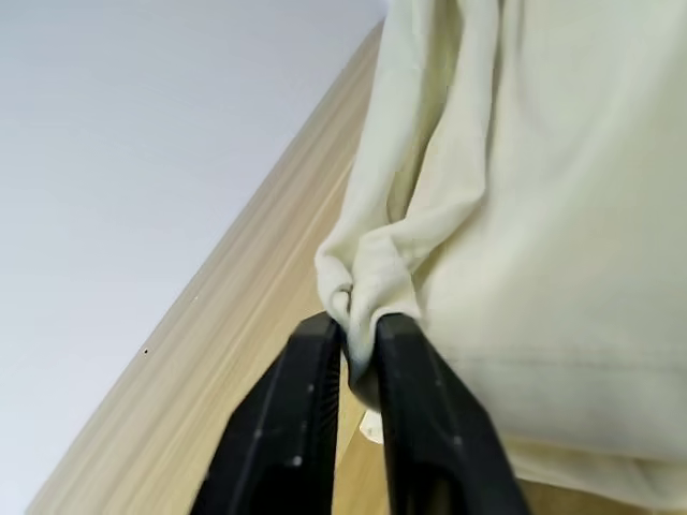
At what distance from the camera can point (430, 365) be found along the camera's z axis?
2.53 inches

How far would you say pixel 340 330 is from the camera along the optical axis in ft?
0.261

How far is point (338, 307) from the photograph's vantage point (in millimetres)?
86

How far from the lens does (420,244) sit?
10.6 cm

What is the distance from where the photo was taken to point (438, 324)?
98 mm

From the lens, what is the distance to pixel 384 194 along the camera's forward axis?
0.111 m

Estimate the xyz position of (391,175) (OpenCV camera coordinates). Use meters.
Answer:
(0.015, -0.037, 0.115)

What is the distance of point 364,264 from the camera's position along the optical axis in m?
0.094

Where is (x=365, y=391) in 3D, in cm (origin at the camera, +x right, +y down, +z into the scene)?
(0.4, 2.8, 8.1)

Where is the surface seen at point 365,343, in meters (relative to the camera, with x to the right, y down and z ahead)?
(0.004, 0.016, 0.081)

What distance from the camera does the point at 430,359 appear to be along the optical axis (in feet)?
0.216

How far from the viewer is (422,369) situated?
0.209ft
